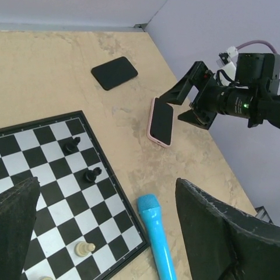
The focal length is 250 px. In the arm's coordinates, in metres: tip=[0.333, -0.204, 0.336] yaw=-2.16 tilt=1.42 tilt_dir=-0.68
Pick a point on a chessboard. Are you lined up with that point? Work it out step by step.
Chessboard: at (9, 146)
Going straight down, the gripper lands at: (9, 252)
Error right in the image ≈ -0.039 m
Error up in the image ≈ 0.163 m
Image right, in the arm's axes = (cos(yaw), sin(yaw)) = (cos(-2.16), sin(-2.16)) = (-0.556, -0.831)
Image up, in the arm's axes = (-sin(yaw), cos(yaw)) = (0.831, -0.556)
Move = error right · image right + error up · image up = -0.039 · (-0.556, -0.831) + 0.163 · (0.831, -0.556) = (0.157, -0.058) m
Goal = tip + move = (0.333, -0.204) + (0.157, -0.058) = (0.490, -0.262) m
Length of the move = √(0.157² + (-0.058)²) = 0.167 m
Lined up (within 0.02 m)? 0.167 ≥ 0.02, so no
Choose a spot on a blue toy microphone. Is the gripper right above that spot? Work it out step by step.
Blue toy microphone: at (157, 239)
Going straight down, the gripper lands at: (9, 252)
Error right in the image ≈ 0.269 m
Error up in the image ≈ 0.039 m
Image right, in the arm's axes = (cos(yaw), sin(yaw)) = (cos(-2.16), sin(-2.16)) = (-0.556, -0.831)
Image up, in the arm's axes = (-sin(yaw), cos(yaw)) = (0.831, -0.556)
Move = error right · image right + error up · image up = 0.269 · (-0.556, -0.831) + 0.039 · (0.831, -0.556) = (-0.117, -0.245) m
Goal = tip + move = (0.333, -0.204) + (-0.117, -0.245) = (0.216, -0.449) m
Length of the move = √((-0.117)² + (-0.245)²) = 0.272 m
Lined up (within 0.02 m)? 0.272 ≥ 0.02, so no
